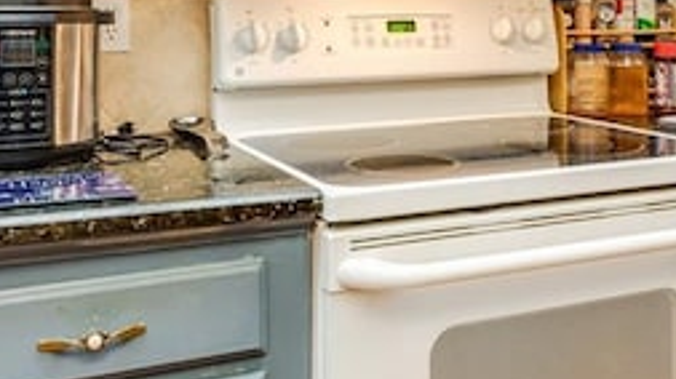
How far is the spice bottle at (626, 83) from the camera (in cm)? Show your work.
Opposite edges: (631, 42), (631, 123)
Real size ≈ 17.8 cm
Size in the image = 123 - 42 = 81 px
Focal length ≈ 980 px
Distance = focal length * real size / size in the image = 980 * 17.8 / 81 = 215.4 cm
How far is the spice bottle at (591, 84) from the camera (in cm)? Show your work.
Opposite edges: (590, 41), (589, 117)
Real size ≈ 16.7 cm
Size in the image = sqrt((590 - 589)^2 + (117 - 41)^2) = 76 px
Distance = focal length * real size / size in the image = 980 * 16.7 / 76 = 215.3 cm
